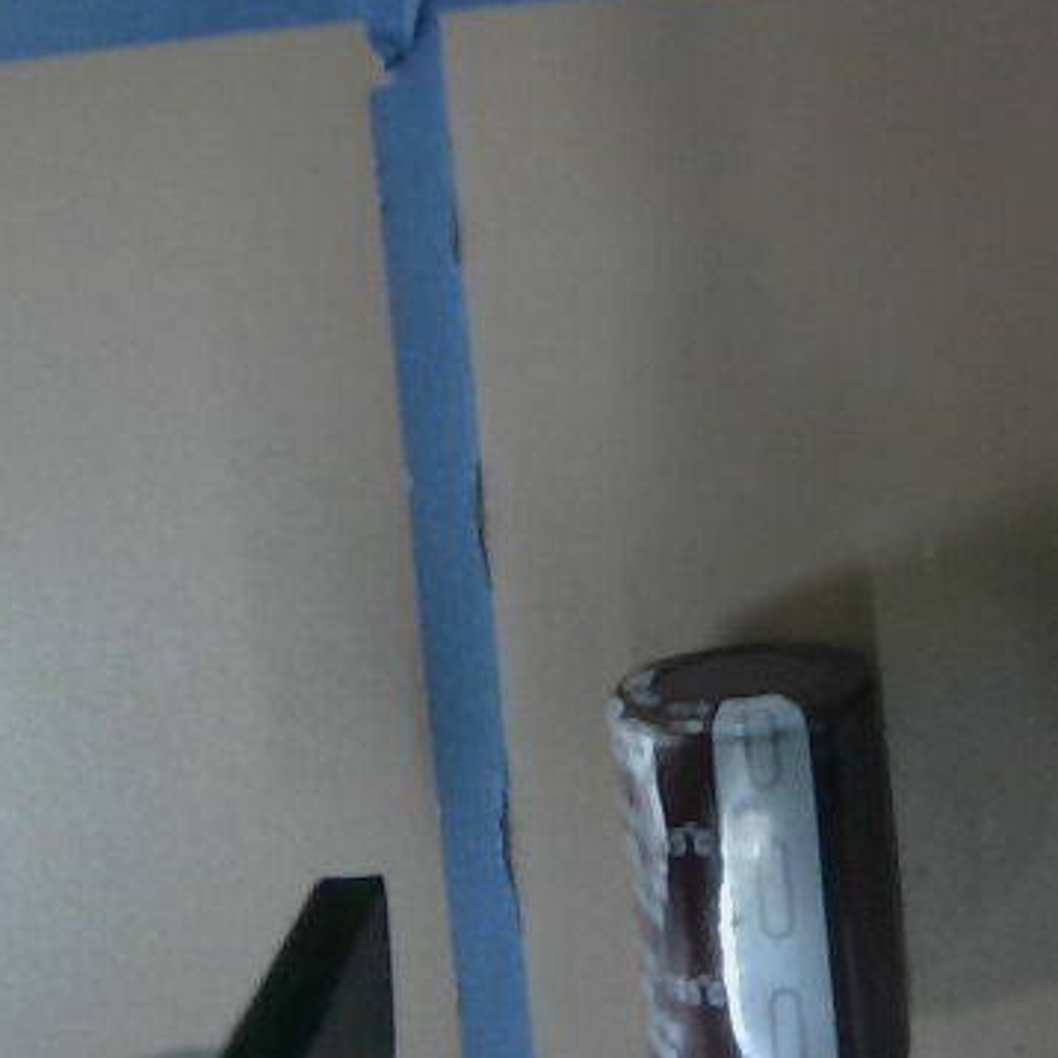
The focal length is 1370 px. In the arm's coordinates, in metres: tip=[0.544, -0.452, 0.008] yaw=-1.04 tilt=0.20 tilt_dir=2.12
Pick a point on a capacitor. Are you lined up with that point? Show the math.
Capacitor: at (749, 749)
Where the gripper would land: (787, 906)
Offset right in the picture: about -0.002 m
Offset up in the picture: about 0.026 m
Picture right, in the arm's axes = (cos(yaw), sin(yaw)) = (cos(-1.04), sin(-1.04)) = (0.506, -0.862)
Picture up, in the arm's axes = (-sin(yaw), cos(yaw)) = (0.862, 0.506)
Move = offset right * picture right + offset up * picture up = -0.002 * (0.506, -0.862) + 0.026 * (0.862, 0.506) = (0.021, 0.015) m
New position = tip + move = (0.544, -0.452) + (0.021, 0.015) = (0.565, -0.437) m
Length of the move = sqrt(0.021^2 + 0.015^2) = 0.026 m
Lined up (within 0.02 m)? 0.026 >= 0.02, so no
